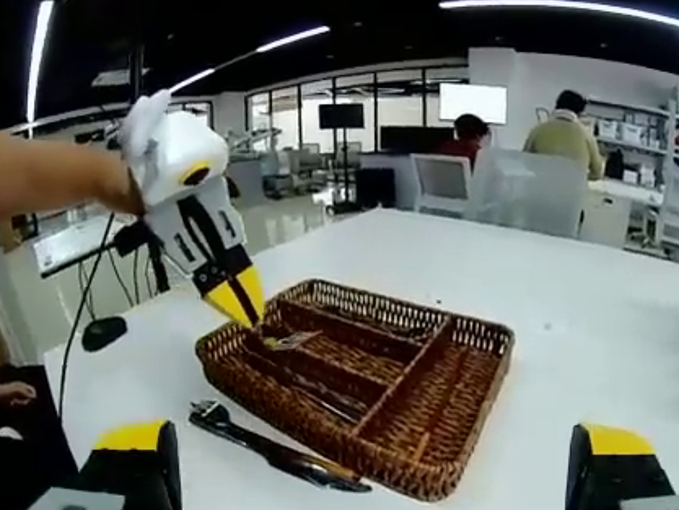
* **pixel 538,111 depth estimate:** 406.7 cm
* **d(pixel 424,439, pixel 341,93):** 616.8 cm
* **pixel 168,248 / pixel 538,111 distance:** 527.3 cm
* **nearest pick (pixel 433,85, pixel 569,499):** Pixel 569,499
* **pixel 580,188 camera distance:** 102.1 cm
